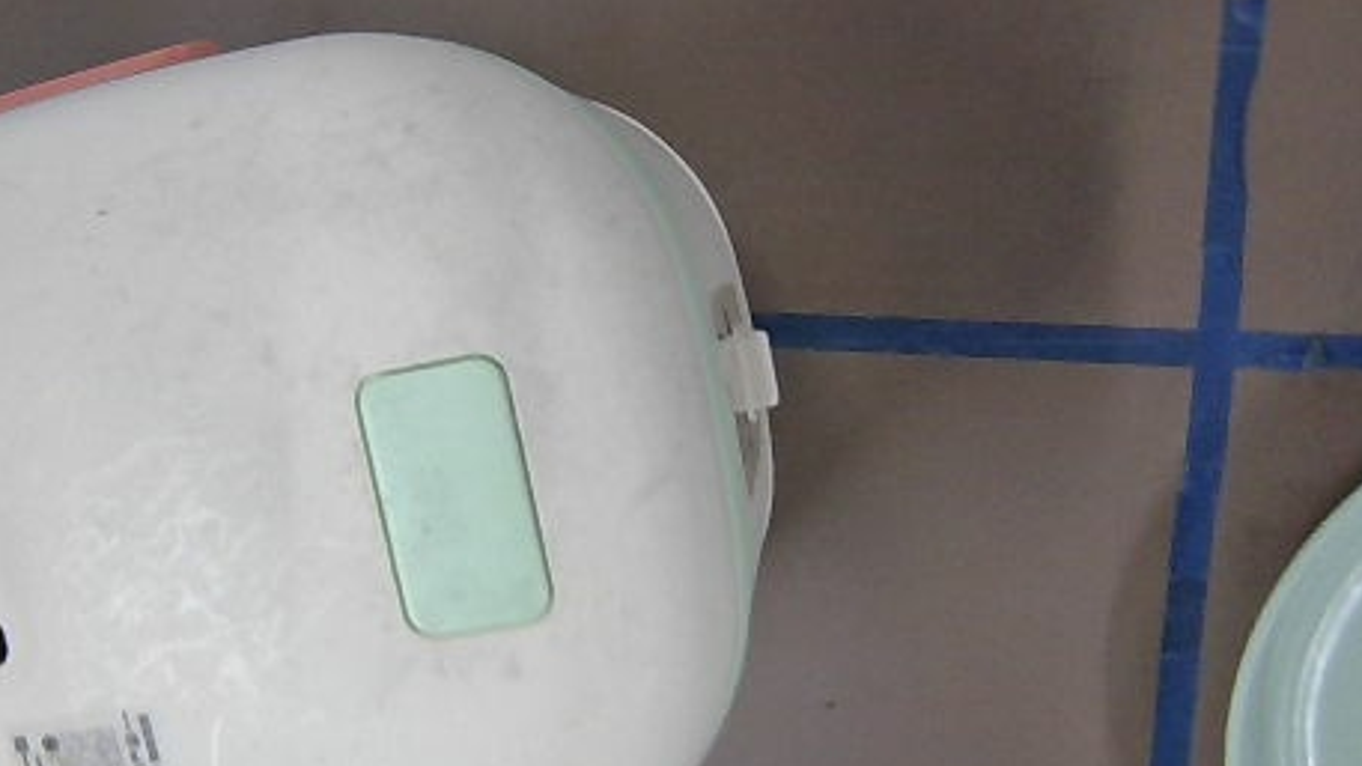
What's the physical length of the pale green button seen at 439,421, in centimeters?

4.5 cm

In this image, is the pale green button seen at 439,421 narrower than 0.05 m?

Yes

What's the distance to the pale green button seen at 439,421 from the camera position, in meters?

0.225 m

